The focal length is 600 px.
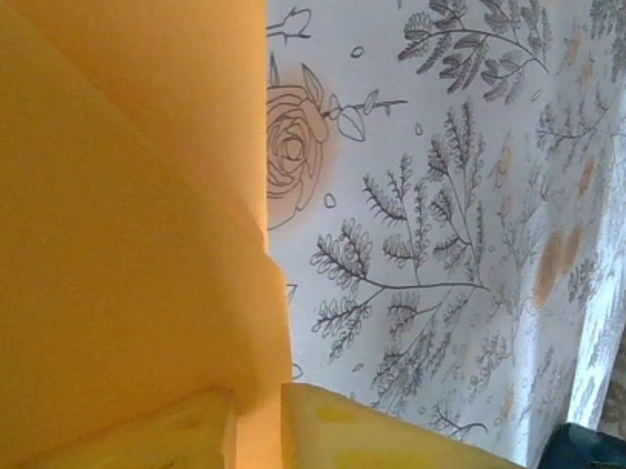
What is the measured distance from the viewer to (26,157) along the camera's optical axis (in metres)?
0.063

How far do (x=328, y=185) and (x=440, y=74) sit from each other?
0.050 metres

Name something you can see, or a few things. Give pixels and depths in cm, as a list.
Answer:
- paper [28, 165]: 6.3 cm

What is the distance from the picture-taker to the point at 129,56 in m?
0.071

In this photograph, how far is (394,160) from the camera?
0.142m

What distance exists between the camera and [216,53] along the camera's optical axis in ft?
0.273

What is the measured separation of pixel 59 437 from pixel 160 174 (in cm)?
3.6

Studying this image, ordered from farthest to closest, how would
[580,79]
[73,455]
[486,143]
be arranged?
[580,79]
[486,143]
[73,455]

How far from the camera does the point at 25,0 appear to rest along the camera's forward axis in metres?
0.059

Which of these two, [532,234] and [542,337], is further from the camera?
[542,337]

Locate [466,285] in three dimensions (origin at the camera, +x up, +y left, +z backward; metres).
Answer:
(-0.016, -0.050, -0.206)

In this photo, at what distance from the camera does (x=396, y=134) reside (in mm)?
139

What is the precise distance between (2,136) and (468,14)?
0.127 m

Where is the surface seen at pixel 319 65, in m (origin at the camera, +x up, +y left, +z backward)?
(0.031, -0.001, -0.108)

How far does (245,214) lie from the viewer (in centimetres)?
9.6

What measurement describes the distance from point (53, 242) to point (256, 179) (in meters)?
0.038

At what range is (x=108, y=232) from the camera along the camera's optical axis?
0.073m

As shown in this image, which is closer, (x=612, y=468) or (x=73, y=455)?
(x=73, y=455)
